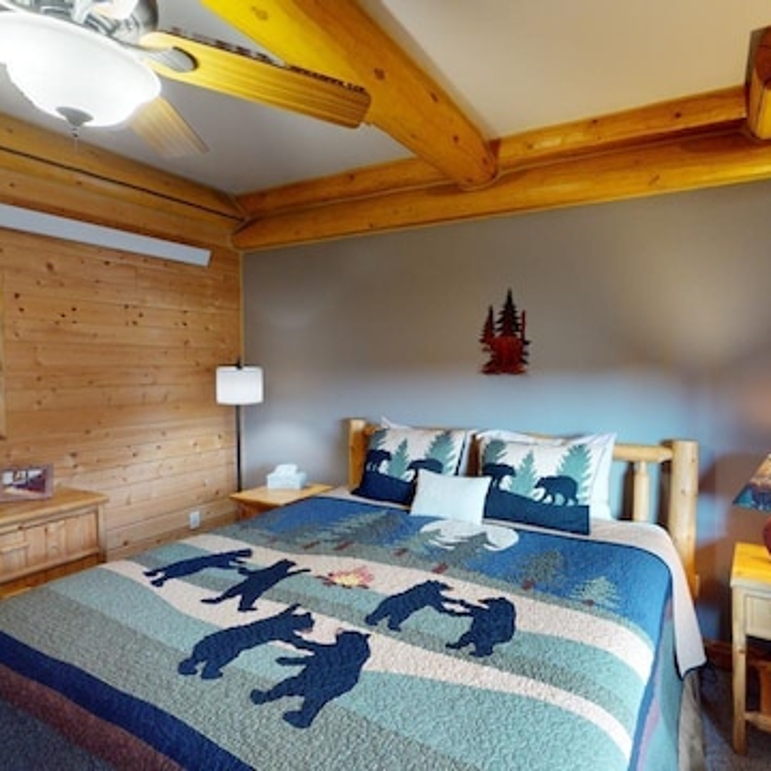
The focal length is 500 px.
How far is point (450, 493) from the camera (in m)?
2.307
